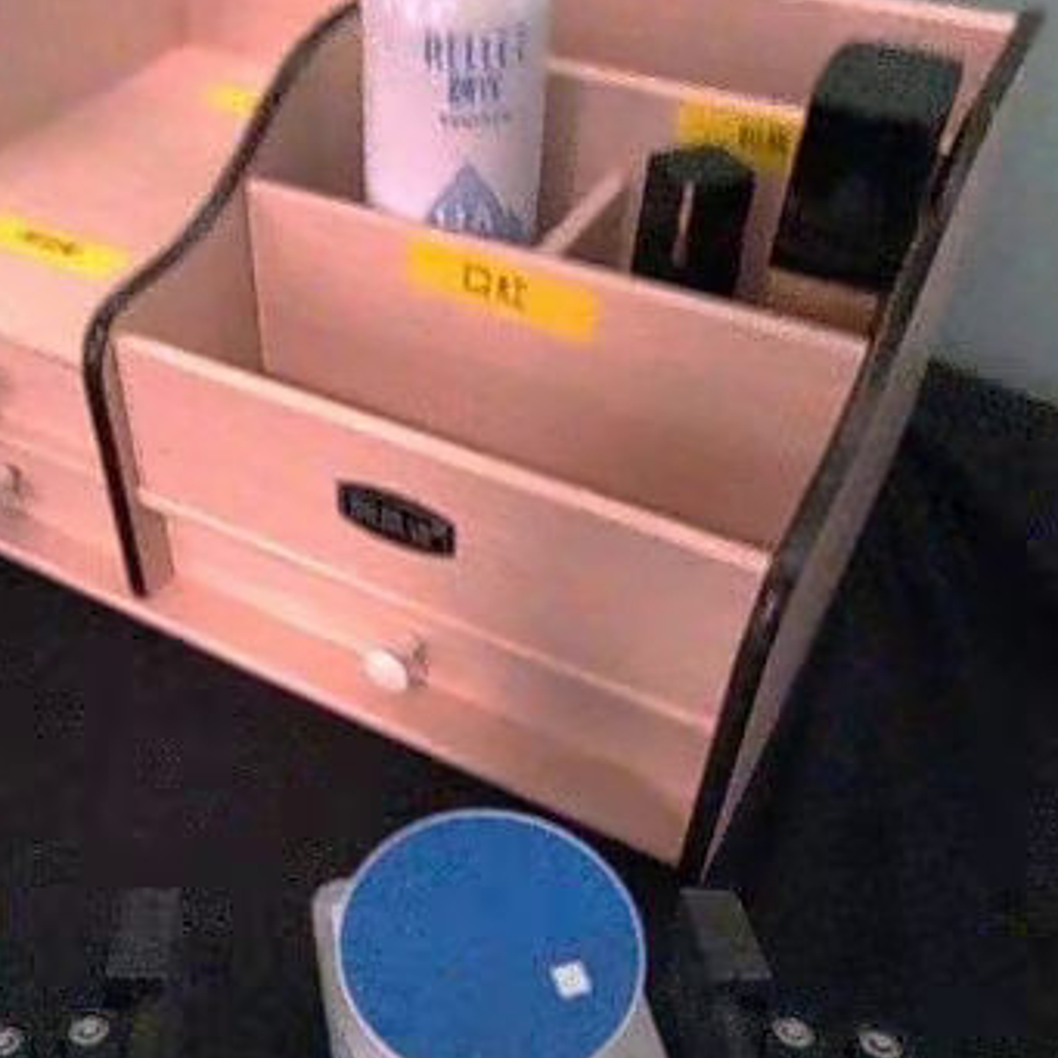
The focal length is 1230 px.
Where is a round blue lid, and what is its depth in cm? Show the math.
Position in the image: (488, 929)
Edges: (339, 949), (643, 949)
Apparent span = 643 - 339 = 304 px
True span ≈ 5.2 cm
Distance from the camera = focal length · true span / apparent span = 1230 · 5.2 / 304 = 21.0 cm
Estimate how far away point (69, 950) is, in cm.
27.3
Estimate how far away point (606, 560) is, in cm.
24.7
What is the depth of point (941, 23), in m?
0.307
